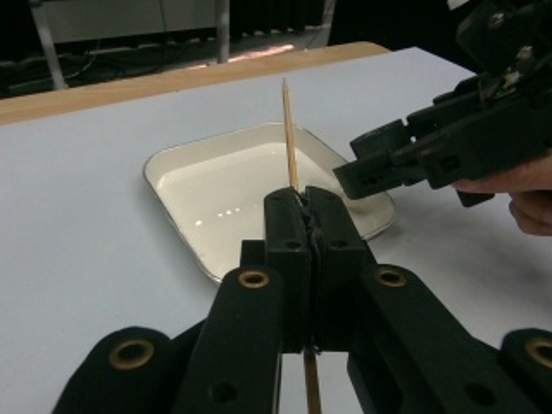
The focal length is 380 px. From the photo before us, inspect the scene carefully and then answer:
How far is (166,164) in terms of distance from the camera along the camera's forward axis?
11.74 inches

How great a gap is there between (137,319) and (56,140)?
0.682 feet

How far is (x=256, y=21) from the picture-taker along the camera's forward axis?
2.325 metres

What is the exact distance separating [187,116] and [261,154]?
9.8cm

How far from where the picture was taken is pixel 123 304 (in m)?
0.213

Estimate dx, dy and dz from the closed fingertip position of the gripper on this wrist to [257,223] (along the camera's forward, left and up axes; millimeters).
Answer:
(157, 19, -4)

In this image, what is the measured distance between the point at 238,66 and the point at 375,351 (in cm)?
51.8

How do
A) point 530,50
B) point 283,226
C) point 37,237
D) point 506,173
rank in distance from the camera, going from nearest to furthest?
1. point 283,226
2. point 530,50
3. point 506,173
4. point 37,237

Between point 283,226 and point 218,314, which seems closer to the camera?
point 218,314

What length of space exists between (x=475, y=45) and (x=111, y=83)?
0.412 metres

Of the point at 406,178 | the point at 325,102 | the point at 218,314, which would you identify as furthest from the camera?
the point at 325,102

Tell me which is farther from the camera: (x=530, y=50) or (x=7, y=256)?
(x=7, y=256)

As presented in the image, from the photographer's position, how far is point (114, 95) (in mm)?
434

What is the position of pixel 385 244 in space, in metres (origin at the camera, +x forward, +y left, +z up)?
(0.271, -0.078, -0.027)

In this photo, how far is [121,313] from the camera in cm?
20.9

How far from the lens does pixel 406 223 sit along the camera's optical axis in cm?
28.9

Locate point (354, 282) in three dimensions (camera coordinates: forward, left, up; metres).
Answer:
(0.078, -0.016, -0.015)

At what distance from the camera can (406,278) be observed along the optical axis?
7.3cm

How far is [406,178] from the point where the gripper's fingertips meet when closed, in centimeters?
12.9

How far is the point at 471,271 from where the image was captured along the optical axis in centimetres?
25.9

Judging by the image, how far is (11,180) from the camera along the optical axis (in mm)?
282

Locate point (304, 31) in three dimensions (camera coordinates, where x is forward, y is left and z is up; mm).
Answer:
(2569, -193, 1201)

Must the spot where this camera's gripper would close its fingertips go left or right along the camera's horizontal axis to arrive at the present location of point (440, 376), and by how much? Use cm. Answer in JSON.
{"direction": "right", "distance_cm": 1.6}

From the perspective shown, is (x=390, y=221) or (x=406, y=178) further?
(x=390, y=221)

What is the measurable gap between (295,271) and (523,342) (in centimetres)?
4.0

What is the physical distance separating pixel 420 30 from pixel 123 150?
1.044 metres

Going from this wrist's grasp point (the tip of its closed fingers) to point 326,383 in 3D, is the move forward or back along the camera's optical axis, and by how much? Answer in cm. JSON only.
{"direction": "forward", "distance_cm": 7.8}
